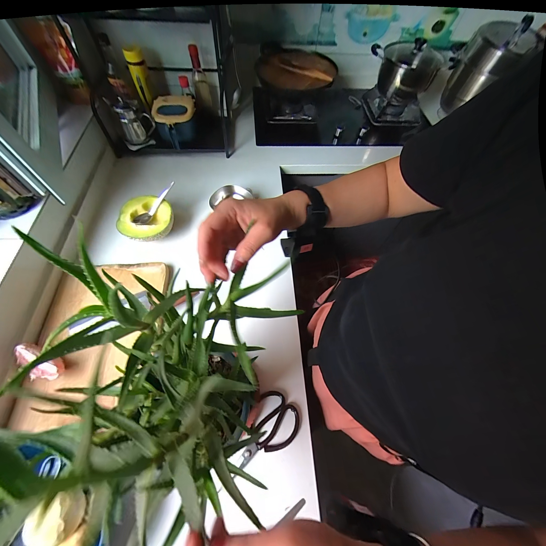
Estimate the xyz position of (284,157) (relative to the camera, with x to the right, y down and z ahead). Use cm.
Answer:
(4.6, -47.3, 96.3)

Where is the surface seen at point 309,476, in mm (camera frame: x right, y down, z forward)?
(70, 389, 452)

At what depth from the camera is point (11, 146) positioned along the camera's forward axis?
42.0 cm

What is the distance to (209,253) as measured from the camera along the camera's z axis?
245 millimetres

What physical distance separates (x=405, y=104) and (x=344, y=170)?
0.441m

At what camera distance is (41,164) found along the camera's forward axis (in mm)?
501

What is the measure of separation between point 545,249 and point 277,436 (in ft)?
1.673

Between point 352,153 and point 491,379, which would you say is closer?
point 491,379

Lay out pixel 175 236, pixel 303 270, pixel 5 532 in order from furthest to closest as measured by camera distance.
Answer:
pixel 175 236
pixel 303 270
pixel 5 532

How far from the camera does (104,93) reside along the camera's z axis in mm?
834

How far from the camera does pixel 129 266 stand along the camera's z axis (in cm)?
62.1

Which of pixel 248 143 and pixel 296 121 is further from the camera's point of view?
pixel 296 121

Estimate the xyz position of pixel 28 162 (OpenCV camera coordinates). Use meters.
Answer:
(-0.463, -0.208, 0.446)

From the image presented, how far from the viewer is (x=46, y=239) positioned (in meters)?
0.533

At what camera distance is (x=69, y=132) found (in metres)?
0.699

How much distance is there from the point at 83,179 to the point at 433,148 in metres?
0.869

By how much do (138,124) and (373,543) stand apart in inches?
44.71

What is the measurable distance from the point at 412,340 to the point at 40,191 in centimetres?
75.1

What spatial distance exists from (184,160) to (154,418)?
845mm

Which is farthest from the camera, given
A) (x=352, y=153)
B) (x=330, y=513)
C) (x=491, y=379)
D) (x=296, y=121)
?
(x=352, y=153)

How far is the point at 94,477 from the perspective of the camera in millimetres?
165

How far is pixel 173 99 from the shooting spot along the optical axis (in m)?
0.852

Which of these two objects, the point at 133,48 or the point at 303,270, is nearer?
the point at 303,270
